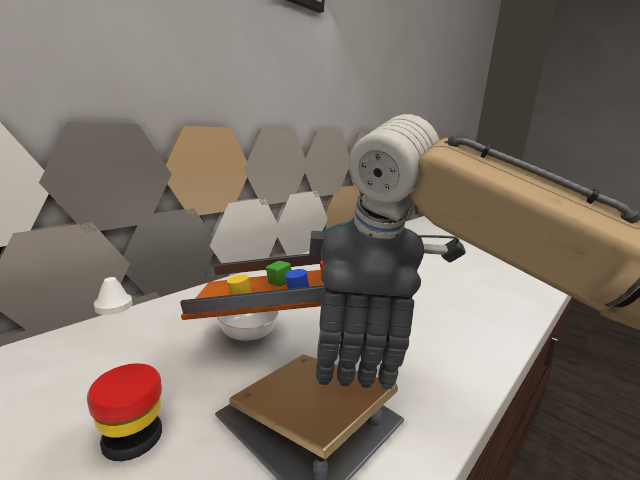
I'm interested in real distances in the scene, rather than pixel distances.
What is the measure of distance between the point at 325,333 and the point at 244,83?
104.3cm

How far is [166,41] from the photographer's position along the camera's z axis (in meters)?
1.00

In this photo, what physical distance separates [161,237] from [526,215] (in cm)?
105.1

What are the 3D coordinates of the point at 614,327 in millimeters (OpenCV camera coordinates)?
(2265, 673, 2734)

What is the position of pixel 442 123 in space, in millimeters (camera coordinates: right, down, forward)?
(809, -770, 2349)

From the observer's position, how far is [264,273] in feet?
3.44

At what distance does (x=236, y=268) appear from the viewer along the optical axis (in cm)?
68.4

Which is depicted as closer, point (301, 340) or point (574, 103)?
point (301, 340)

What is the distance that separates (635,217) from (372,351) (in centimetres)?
29.1

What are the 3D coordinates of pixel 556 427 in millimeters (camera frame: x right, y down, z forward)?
(1172, 929, 1762)

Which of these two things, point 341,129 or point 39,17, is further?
point 341,129

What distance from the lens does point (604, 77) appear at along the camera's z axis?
362.7 cm

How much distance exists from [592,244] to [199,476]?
0.49 metres

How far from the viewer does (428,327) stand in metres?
0.81

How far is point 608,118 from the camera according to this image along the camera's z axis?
3.67m

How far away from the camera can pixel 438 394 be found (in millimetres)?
604

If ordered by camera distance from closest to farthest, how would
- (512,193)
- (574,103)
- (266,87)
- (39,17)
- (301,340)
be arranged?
(512,193) → (301,340) → (39,17) → (266,87) → (574,103)

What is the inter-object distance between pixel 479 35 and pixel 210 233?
2.34 m

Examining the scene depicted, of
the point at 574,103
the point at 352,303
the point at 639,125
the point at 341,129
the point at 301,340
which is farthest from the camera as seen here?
the point at 574,103

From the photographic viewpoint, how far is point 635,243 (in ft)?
0.84

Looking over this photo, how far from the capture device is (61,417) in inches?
20.44

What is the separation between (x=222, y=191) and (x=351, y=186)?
728mm

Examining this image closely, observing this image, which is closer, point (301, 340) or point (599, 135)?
point (301, 340)
